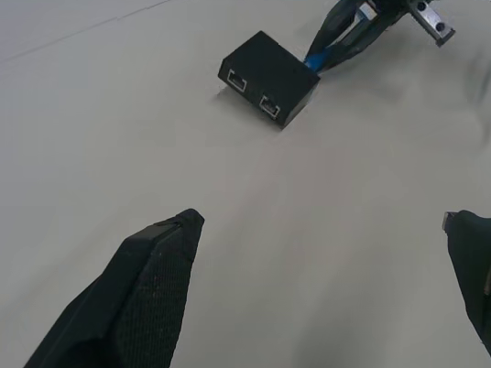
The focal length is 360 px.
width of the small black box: 5.9 cm
